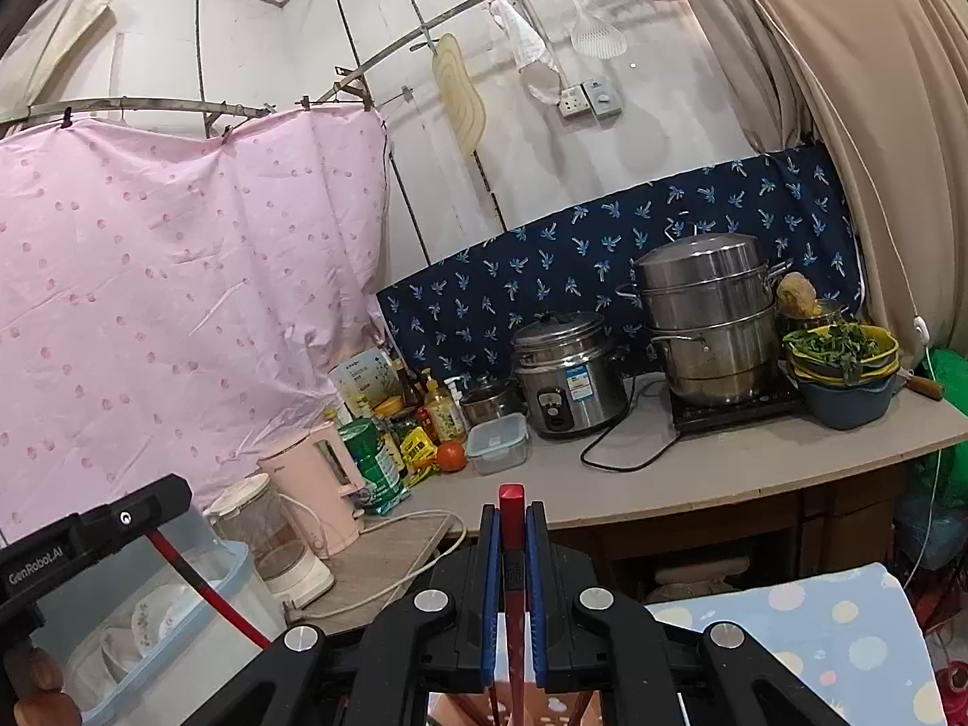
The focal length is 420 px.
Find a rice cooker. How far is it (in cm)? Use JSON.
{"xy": [563, 358], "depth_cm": 93.4}
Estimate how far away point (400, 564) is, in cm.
68.8
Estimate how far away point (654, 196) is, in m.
0.96
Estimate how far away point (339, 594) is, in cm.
64.4
